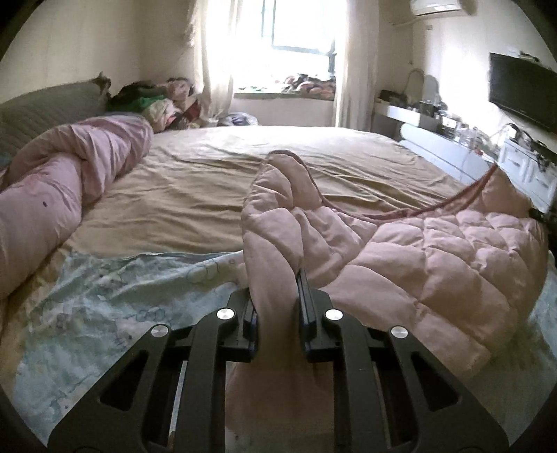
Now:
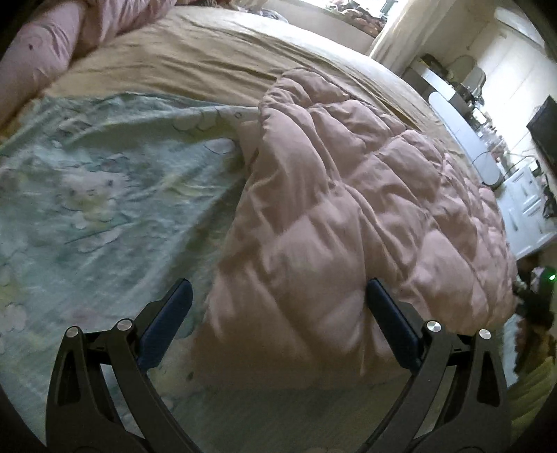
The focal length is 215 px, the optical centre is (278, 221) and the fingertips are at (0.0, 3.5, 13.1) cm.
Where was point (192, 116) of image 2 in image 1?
[199, 271]
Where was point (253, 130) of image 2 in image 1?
[244, 271]
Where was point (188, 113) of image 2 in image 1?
[195, 270]
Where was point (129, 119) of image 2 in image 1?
[154, 279]
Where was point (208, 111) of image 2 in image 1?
[209, 265]
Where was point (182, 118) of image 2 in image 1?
[193, 275]
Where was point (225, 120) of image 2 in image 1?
[224, 267]
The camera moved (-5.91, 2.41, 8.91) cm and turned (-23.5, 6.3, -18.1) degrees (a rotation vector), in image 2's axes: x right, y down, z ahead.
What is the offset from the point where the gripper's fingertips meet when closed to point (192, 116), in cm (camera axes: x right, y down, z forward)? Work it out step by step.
Match in image 1: (199, 271)
Lens distortion: too large to triangulate
Depth by eye ≈ 21.2 cm
Right of the camera ≈ -9.9 cm
Down from the camera ≈ -12.1 cm
From the fingertips = (right, down, depth) - fingertips = (-9.9, -12.1, 21.2) - (0.0, 3.5, 13.1) = (-9.9, -15.6, 8.1) cm
If I closed now, would that point be between the fingertips? no
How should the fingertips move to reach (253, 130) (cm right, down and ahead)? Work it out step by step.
Match in image 1: (244, 271)
Lens distortion: too large to triangulate
Depth by eye ≈ 19.7 cm
Right of the camera ≈ -2.4 cm
Down from the camera ≈ -9.0 cm
From the fingertips = (right, down, depth) - fingertips = (-2.4, -9.0, 19.7) - (0.0, 3.5, 13.1) = (-2.4, -12.5, 6.6) cm
If I closed now, would that point be between the fingertips? no
